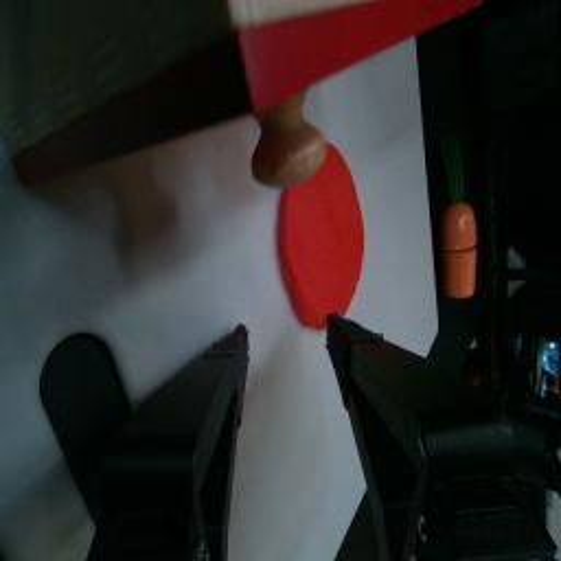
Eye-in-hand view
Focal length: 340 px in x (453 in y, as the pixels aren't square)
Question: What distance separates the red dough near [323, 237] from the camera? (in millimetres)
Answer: The red dough near [323, 237] sits about 186 millimeters away.

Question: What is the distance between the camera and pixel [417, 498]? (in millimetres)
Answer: Maybe 76 millimeters.

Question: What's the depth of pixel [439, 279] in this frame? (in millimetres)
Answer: 382 millimeters, roughly.

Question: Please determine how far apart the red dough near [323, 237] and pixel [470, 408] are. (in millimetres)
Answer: Close to 118 millimeters.

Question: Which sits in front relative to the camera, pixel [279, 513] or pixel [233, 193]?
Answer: I'd say pixel [233, 193].

